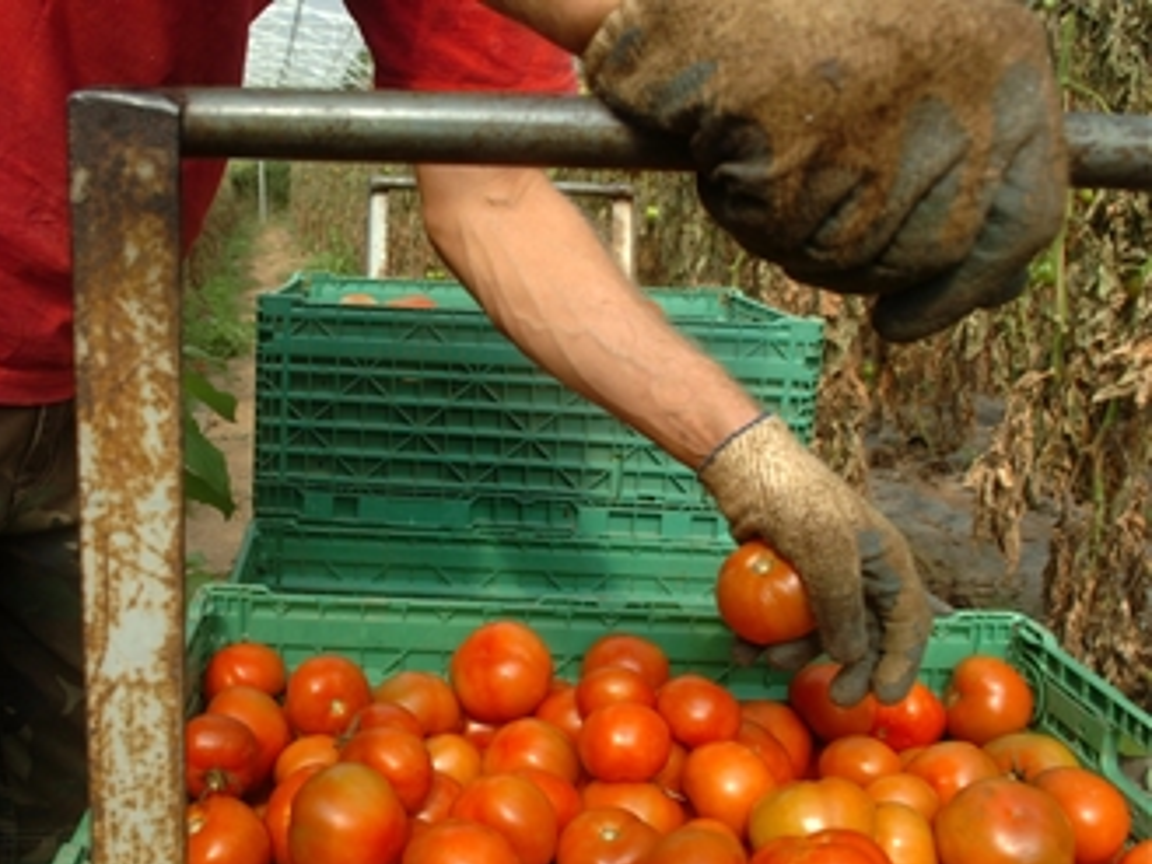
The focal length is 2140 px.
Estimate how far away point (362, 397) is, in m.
1.99
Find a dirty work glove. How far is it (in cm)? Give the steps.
Pixel: (828, 557)
Endpoints: (740, 432), (912, 683)
Span in pixels = √((912 − 740)² + (683 − 432)²) = 304 px
Physical span ≈ 19.8 cm
Depth = focal length × physical span ÷ span in pixels = 2140 × 19.8 ÷ 304 = 139.4 cm
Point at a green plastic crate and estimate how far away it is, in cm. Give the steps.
Pixel: (477, 407)
Endpoints: (260, 414), (814, 400)
Span in pixels = √((814 − 260)² + (414 − 400)²) = 554 px
Physical span ≈ 51.6 cm
Depth = focal length × physical span ÷ span in pixels = 2140 × 51.6 ÷ 554 = 199.3 cm
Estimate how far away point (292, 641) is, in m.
1.64
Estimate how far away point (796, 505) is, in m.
1.37
